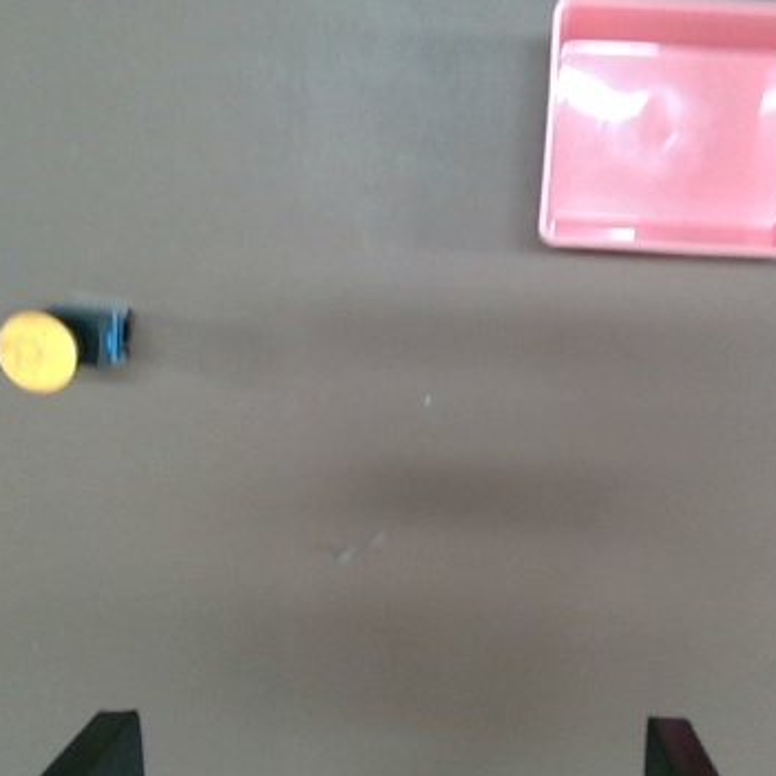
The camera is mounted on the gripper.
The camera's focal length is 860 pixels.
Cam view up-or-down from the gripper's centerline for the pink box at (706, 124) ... up
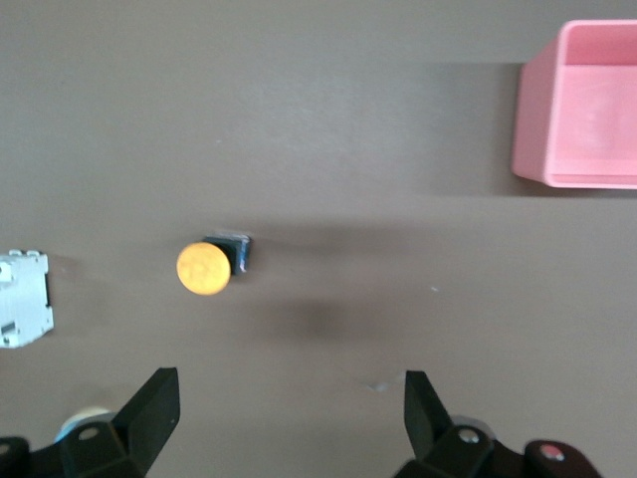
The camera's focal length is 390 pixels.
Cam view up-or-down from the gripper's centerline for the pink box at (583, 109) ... up
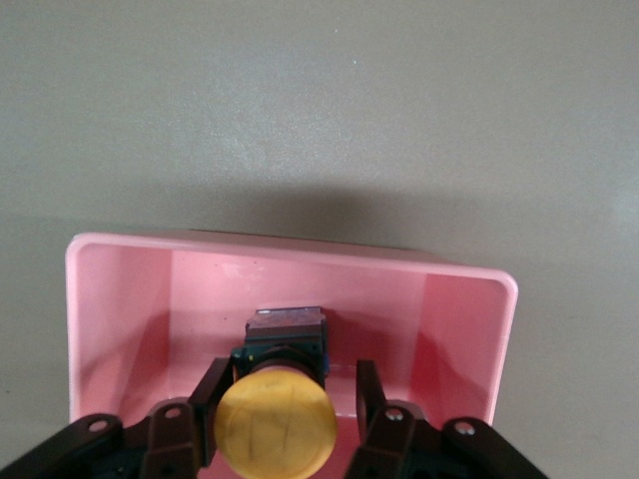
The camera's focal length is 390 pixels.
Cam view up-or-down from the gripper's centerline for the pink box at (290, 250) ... up
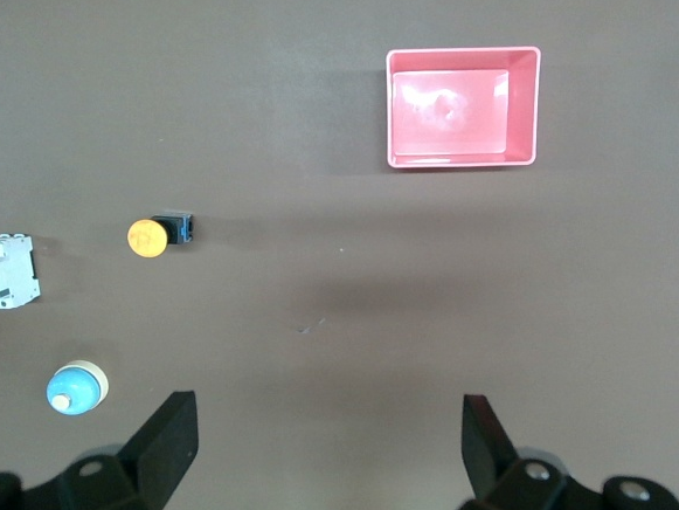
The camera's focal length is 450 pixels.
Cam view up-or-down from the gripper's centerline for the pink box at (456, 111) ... up
